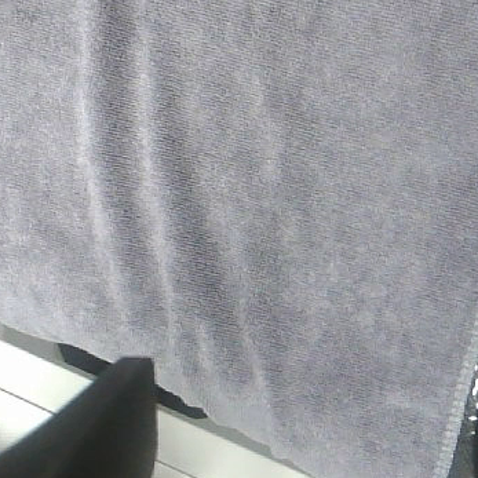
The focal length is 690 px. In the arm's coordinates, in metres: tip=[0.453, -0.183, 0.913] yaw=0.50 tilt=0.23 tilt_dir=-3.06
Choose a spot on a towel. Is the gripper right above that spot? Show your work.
Towel: at (219, 130)
Going straight down, the gripper lands at: (393, 200)
Offset right in the picture ≈ -0.073 m
Offset up in the picture ≈ 0.024 m
Picture right, in the arm's axes = (cos(yaw), sin(yaw)) = (cos(0.50), sin(0.50)) = (0.878, 0.479)
Picture up, in the arm's axes = (-sin(yaw), cos(yaw)) = (-0.479, 0.878)
Move = offset right · picture right + offset up · picture up = -0.073 · (0.878, 0.479) + 0.024 · (-0.479, 0.878) = (-0.076, -0.014) m
Target = tip + move = (0.453, -0.183) + (-0.076, -0.014) = (0.377, -0.197) m
Distance to move = √((-0.076)² + (-0.014)²) = 0.077 m
Lined up (within 0.02 m)? 0.077 ≥ 0.02, so no
